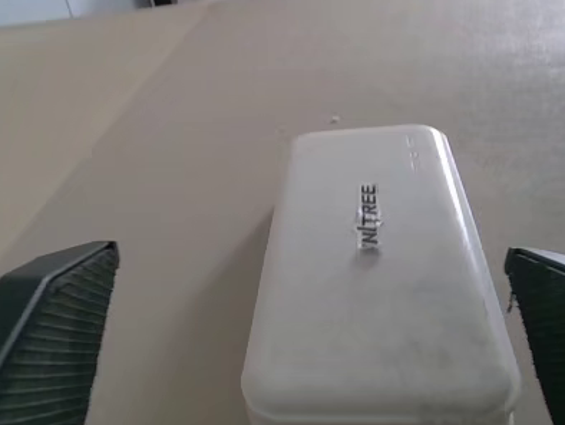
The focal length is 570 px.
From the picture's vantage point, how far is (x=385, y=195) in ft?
0.748

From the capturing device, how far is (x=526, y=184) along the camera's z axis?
0.974 feet

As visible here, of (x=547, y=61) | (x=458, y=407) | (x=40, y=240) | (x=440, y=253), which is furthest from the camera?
(x=547, y=61)

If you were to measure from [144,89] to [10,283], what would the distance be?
18.19 inches

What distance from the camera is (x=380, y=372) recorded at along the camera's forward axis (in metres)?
0.152

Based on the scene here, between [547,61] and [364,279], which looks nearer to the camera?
[364,279]

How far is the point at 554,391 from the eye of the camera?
0.086 metres

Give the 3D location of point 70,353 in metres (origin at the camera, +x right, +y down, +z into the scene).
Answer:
(-0.029, 0.020, 0.078)

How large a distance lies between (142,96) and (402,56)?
0.226 meters

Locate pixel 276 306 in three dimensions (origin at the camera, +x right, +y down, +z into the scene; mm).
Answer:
(-2, 30, 178)

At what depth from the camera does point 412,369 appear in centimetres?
15.1

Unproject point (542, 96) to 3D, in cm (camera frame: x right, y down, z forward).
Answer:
(17.8, -7.9, 39.0)

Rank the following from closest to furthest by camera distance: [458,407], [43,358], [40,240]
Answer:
1. [43,358]
2. [458,407]
3. [40,240]

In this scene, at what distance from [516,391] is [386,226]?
80 millimetres

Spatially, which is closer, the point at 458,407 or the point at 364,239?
the point at 458,407

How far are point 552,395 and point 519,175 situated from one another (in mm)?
239

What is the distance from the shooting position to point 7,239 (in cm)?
32.1

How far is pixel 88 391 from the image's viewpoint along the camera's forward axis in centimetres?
8.4

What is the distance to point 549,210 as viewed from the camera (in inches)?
10.87

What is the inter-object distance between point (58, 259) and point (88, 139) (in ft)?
1.226

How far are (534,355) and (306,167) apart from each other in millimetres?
169

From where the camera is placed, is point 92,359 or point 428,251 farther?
point 428,251

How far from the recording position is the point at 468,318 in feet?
0.541
